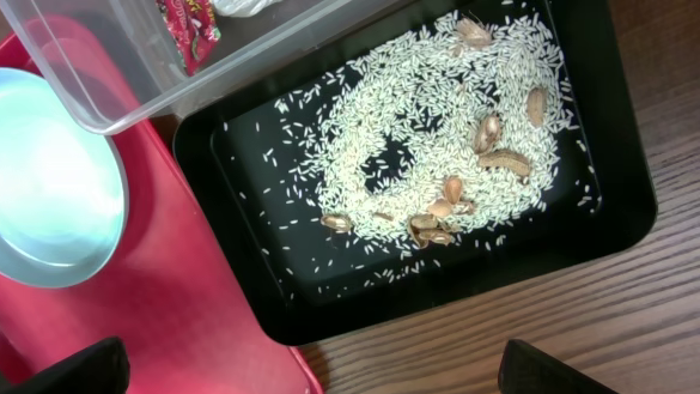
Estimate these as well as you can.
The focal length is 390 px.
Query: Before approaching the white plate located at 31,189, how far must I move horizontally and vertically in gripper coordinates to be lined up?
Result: Left: 9.9 in, down: 2.0 in.
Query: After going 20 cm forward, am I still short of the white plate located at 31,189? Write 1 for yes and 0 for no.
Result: 1
